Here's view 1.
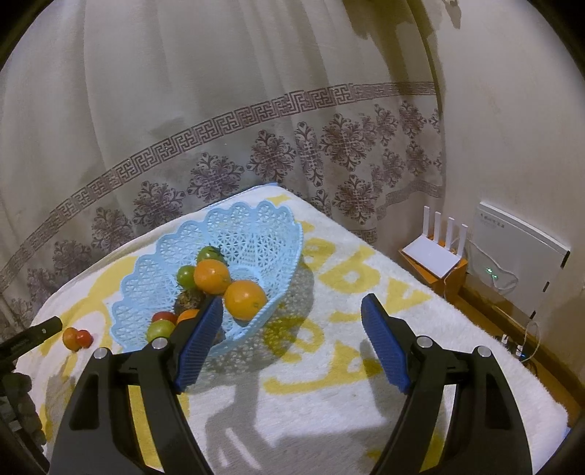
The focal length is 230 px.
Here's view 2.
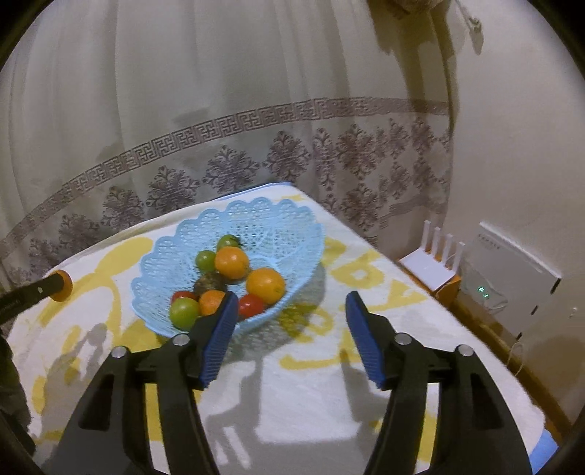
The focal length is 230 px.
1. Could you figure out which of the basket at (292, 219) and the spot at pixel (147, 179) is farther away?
the spot at pixel (147, 179)
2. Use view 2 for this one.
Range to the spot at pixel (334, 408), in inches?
4.7 inches
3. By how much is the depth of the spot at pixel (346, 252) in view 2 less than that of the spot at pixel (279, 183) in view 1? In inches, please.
12.6 inches
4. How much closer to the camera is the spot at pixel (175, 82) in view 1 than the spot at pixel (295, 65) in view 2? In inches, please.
2.2 inches
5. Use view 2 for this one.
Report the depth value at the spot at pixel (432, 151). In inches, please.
26.5 inches
